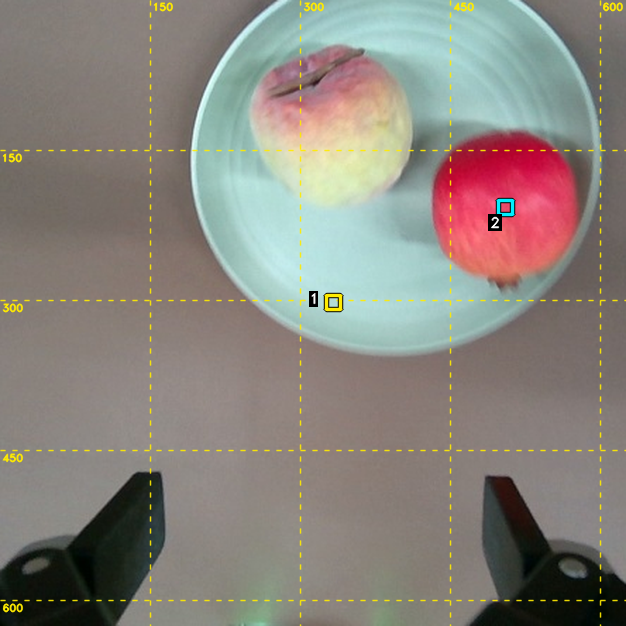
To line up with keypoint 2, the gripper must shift right.
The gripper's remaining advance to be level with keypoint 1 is 202 millimeters.
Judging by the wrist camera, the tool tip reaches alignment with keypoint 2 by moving up.
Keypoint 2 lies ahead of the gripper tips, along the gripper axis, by 103 millimeters.
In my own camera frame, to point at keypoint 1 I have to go up.
